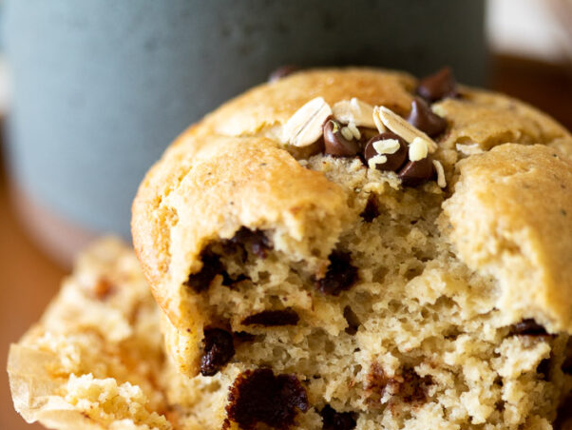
Give me the depth of the chocolate chip at (265,400).
=> 24.6 centimetres
Compute the depth of the surface at (214,175) in camera coordinates.
=> 23.9 centimetres
The surface at (311,120) is how far from the camera?
=> 24.4 centimetres
What distance separates the surface at (458,228) from the camera?
=> 23.3 centimetres
